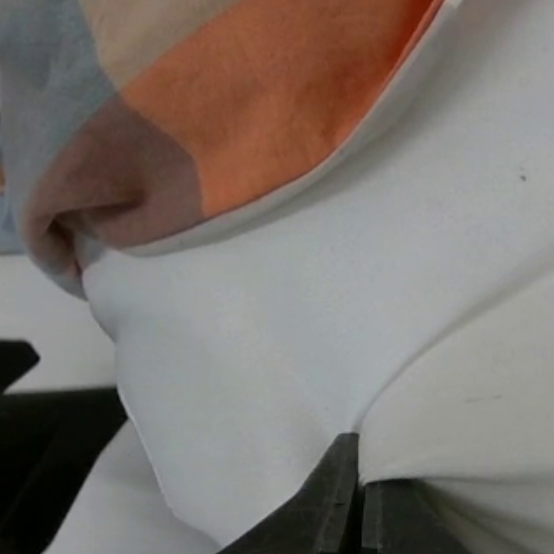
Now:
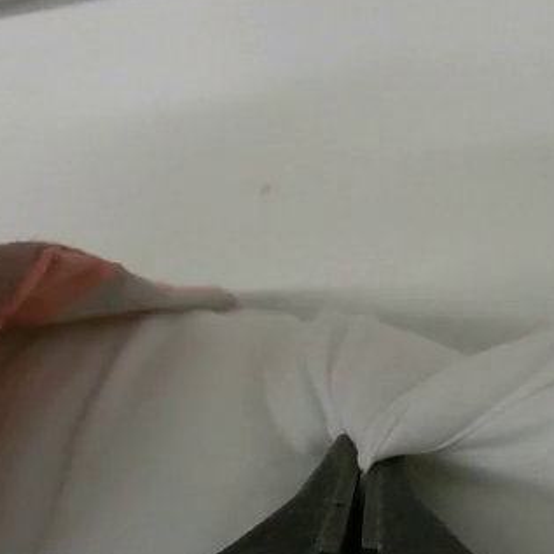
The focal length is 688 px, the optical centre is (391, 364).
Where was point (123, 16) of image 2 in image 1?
out of view
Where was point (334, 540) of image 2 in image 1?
on the gripper
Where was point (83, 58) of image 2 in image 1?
out of view
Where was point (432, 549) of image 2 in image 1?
on the gripper
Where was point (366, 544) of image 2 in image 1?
on the gripper
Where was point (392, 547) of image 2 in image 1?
on the gripper
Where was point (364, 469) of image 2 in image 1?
on the gripper
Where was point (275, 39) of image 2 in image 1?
out of view
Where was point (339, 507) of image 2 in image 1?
on the gripper
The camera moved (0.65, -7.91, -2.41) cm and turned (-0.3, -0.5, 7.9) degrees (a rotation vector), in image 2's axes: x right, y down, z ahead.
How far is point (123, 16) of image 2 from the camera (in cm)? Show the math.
Match in image 1: out of view, so can't triangulate
Estimated depth ≈ 45.6 cm
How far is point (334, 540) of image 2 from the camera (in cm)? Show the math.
Match in image 1: it moves with the camera, so can't triangulate
Estimated depth ≈ 8.8 cm
